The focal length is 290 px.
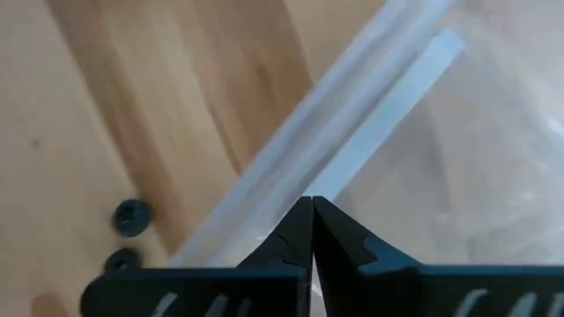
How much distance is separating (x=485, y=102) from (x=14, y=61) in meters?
0.199

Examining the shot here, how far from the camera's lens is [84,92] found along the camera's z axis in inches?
4.66

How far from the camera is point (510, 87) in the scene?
4.86 inches

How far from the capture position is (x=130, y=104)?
0.394 ft

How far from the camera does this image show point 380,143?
0.415ft

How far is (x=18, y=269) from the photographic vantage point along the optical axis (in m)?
0.133

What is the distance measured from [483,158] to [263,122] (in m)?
0.101

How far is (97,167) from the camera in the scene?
0.125 m

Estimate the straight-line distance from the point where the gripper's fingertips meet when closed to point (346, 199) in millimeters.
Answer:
28

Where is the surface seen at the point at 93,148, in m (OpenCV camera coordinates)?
(-0.083, -0.005, 0.123)

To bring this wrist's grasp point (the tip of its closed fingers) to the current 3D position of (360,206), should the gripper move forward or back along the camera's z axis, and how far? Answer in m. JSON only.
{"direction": "forward", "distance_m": 0.023}

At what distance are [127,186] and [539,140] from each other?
18.7cm

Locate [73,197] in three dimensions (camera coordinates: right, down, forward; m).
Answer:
(-0.095, 0.017, 0.127)

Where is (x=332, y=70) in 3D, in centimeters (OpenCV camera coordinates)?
(2.0, -3.8, 12.0)

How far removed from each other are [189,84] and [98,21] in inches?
1.69

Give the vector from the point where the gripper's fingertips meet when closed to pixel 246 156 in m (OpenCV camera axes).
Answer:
(-0.027, -0.020, 0.017)

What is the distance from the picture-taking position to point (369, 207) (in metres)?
0.132

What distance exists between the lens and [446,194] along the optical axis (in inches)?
5.19

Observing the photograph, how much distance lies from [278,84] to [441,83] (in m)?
0.071

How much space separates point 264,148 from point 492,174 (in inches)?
4.15

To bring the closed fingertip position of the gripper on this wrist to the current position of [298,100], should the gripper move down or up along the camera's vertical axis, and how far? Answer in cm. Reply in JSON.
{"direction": "up", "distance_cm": 4.4}

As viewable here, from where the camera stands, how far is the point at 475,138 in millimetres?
127
